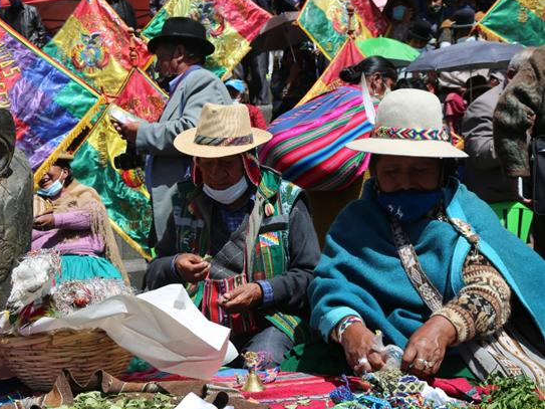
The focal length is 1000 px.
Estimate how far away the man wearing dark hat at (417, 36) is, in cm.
1029.7
